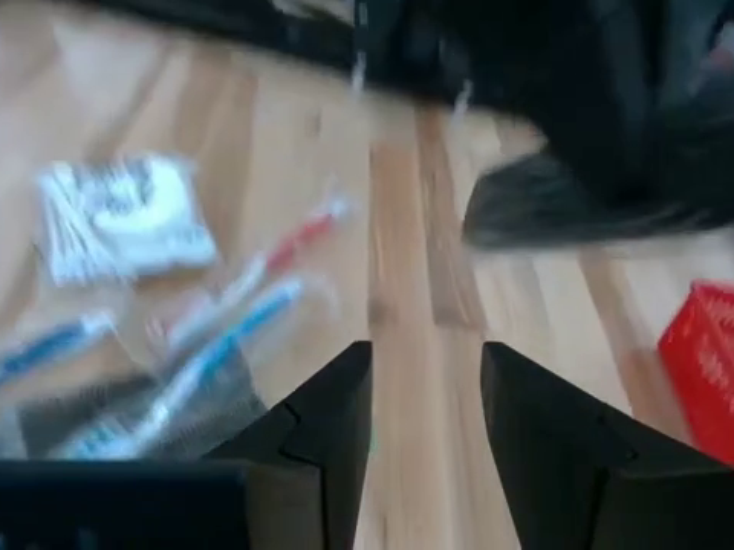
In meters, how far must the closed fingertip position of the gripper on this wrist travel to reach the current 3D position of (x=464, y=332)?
0.213

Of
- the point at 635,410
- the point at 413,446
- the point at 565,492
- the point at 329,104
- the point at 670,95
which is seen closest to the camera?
the point at 565,492

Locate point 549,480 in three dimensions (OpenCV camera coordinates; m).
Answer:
(0.026, 0.030, 0.070)

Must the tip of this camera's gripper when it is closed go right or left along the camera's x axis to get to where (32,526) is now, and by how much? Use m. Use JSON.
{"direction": "left", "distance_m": 0.038}

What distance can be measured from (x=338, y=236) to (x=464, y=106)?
242mm

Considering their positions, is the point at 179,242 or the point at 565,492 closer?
the point at 565,492

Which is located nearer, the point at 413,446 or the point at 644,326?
the point at 413,446

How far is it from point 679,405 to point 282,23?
45.3 cm

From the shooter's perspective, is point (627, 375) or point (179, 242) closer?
point (179, 242)

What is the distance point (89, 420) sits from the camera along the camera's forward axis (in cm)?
21.9

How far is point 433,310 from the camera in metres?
0.320

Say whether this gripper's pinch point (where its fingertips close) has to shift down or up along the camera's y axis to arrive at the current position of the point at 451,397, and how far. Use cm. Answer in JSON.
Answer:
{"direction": "down", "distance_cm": 5.1}

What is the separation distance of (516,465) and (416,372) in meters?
0.205

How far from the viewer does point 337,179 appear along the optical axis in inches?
14.99

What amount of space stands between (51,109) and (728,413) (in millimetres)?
478

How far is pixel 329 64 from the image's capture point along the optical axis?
47.9 cm

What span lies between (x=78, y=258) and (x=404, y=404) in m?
0.190

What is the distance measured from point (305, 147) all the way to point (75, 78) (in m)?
0.177

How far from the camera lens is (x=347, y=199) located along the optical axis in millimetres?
369

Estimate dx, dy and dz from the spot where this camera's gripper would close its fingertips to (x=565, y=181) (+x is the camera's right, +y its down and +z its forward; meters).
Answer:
(0.035, -0.042, 0.011)

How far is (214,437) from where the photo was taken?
0.233 metres

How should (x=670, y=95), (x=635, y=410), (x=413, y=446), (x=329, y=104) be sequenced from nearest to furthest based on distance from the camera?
(x=670, y=95) → (x=413, y=446) → (x=635, y=410) → (x=329, y=104)

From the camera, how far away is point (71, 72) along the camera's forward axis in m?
0.380

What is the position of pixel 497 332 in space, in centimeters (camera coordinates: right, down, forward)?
(8.6, 3.8, 32.3)

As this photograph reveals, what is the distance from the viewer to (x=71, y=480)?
3.5cm

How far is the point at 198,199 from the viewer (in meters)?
0.330

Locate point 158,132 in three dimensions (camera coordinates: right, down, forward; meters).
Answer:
(-0.151, -0.104, 0.363)
